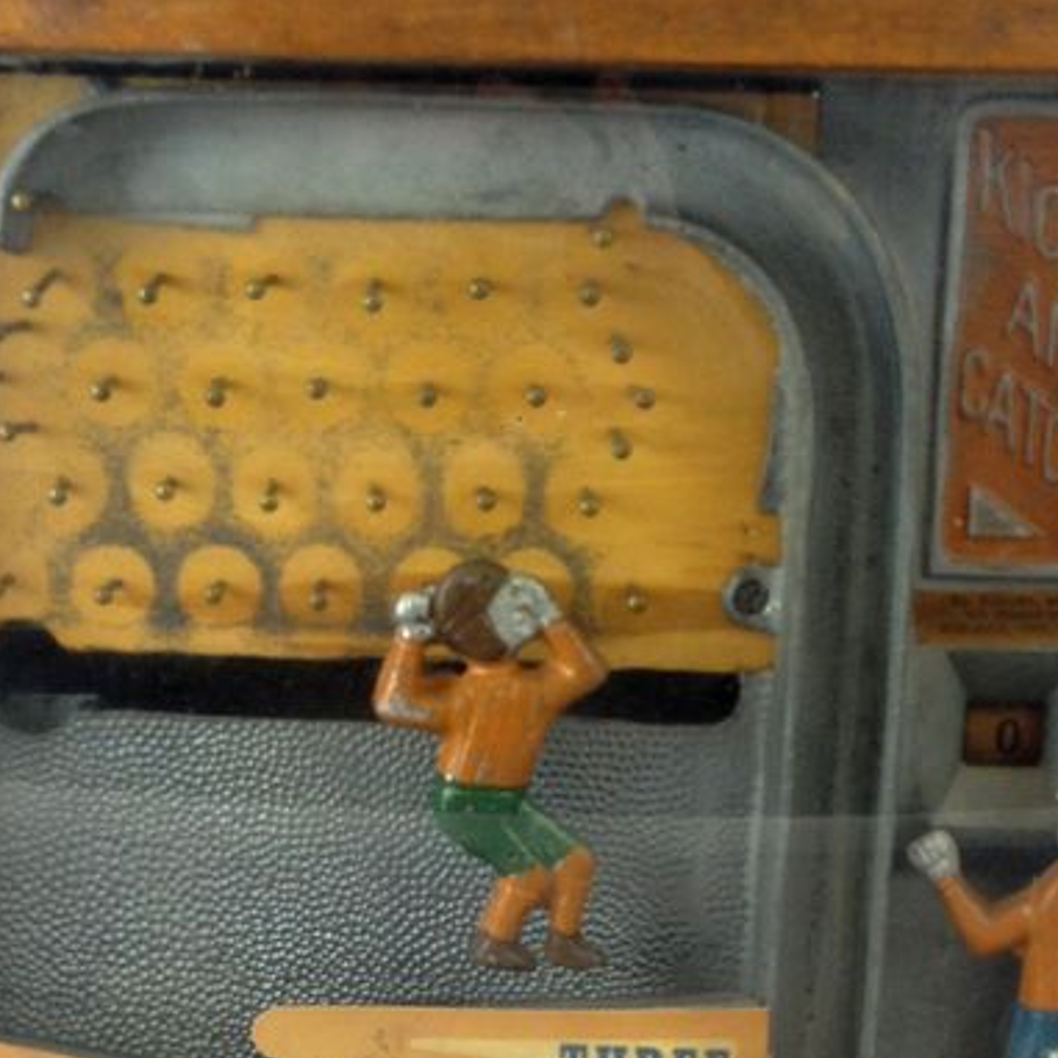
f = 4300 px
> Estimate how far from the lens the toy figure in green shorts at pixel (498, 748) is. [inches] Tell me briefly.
37.2 inches from the camera.
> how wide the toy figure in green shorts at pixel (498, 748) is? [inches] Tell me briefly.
2.0 inches or so.
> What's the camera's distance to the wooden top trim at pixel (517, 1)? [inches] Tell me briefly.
Roughly 35.0 inches from the viewpoint.
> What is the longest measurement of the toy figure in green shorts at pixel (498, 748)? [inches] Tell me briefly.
Around 3.5 inches long.
